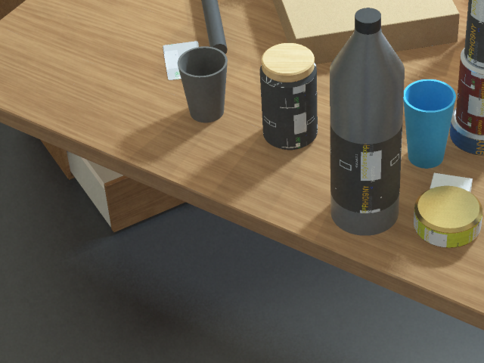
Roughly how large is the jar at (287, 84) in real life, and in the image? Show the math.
True size ~ 14.5 cm
Edge pixels: (287, 43), (289, 149)
Apparent size = sqrt((289 - 287)**2 + (149 - 43)**2) = 106 px
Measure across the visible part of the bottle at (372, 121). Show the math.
True size ~ 8.6 cm
Edge pixels: (330, 121), (401, 121)
Apparent size = 401 - 330 = 71 px
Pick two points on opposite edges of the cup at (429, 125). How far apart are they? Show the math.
True size ~ 11.9 cm
Edge pixels: (429, 79), (429, 168)
Apparent size = 168 - 79 = 89 px
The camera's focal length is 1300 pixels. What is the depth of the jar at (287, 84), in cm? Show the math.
Distance = focal length * true size / apparent size = 1300 * 14.5 / 106 = 177.8 cm
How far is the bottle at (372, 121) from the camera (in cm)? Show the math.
Distance = focal length * true size / apparent size = 1300 * 8.6 / 71 = 157.5 cm
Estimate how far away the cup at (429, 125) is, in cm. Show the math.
Distance = focal length * true size / apparent size = 1300 * 11.9 / 89 = 173.8 cm
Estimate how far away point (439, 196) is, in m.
1.65
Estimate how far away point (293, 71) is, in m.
1.70
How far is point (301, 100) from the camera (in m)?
1.72
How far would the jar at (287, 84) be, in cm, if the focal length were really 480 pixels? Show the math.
Distance = focal length * true size / apparent size = 480 * 14.5 / 106 = 65.7 cm
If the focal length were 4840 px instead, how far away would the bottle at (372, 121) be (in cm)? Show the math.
Distance = focal length * true size / apparent size = 4840 * 8.6 / 71 = 586.3 cm
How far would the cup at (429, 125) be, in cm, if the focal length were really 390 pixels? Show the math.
Distance = focal length * true size / apparent size = 390 * 11.9 / 89 = 52.1 cm
